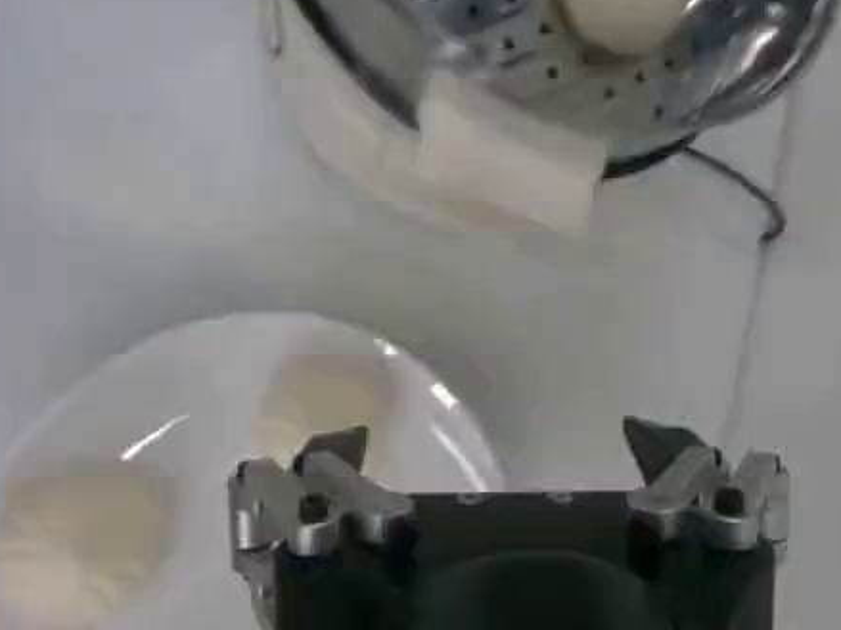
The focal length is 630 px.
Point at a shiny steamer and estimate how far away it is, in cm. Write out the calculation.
Pixel: (562, 12)
Edges: (278, 80), (795, 80)
Span in the image = 795 - 278 = 517 px
True span: about 28.9 cm
Depth = focal length * true span / span in the image = 630 * 28.9 / 517 = 35.2 cm
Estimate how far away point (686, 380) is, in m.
0.503
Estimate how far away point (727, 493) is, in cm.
13.0
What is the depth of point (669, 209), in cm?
52.2
